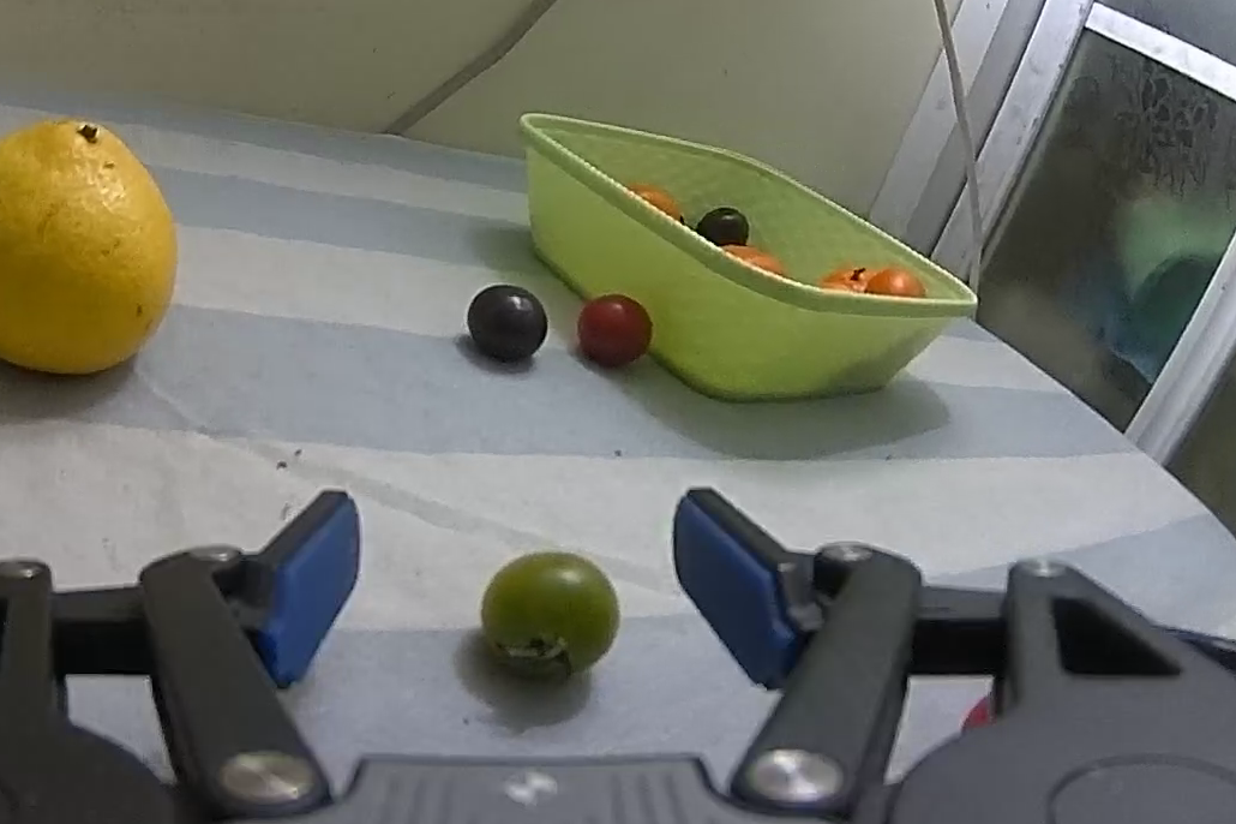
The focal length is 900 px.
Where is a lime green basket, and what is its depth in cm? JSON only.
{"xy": [737, 329], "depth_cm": 30.1}
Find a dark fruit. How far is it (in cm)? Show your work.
Pixel: (504, 318)
Opposite edges: (468, 307), (544, 338)
Apparent span = √((544 − 468)² + (338 − 307)²) = 82 px
Actual span ≈ 2.7 cm
Depth = focal length × actual span / apparent span = 900 × 2.7 / 82 = 29.6 cm
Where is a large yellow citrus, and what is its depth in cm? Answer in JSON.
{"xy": [51, 249], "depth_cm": 18.3}
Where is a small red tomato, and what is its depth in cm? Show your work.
Pixel: (611, 329)
Opposite edges: (577, 330), (651, 330)
Apparent span = 651 − 577 = 74 px
Actual span ≈ 2.6 cm
Depth = focal length × actual span / apparent span = 900 × 2.6 / 74 = 31.6 cm
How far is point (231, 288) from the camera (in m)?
0.281
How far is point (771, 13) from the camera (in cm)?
60.7
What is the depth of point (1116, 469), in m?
0.397
